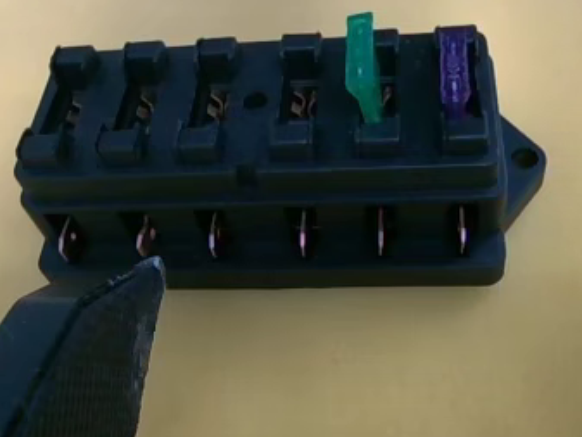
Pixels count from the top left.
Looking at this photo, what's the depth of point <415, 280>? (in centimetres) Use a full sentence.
Seen from the camera, point <415, 280> lies at a depth of 13.0 centimeters.
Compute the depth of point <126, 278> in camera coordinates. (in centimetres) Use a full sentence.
In this image, the depth of point <126, 278> is roughly 9.3 centimeters.
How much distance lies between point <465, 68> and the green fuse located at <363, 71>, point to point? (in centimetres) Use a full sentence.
Point <465, 68> and the green fuse located at <363, 71> are 1.9 centimeters apart.
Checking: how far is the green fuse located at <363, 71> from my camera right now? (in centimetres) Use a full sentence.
From where the picture was taken, the green fuse located at <363, 71> is about 12.0 centimeters away.
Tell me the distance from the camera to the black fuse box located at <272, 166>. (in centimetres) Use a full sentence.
The range from the camera to the black fuse box located at <272, 166> is 12.1 centimeters.
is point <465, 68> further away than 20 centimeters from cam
no
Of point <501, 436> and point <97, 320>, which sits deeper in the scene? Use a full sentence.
When point <501, 436> and point <97, 320> are compared by camera distance, the farther is point <501, 436>.
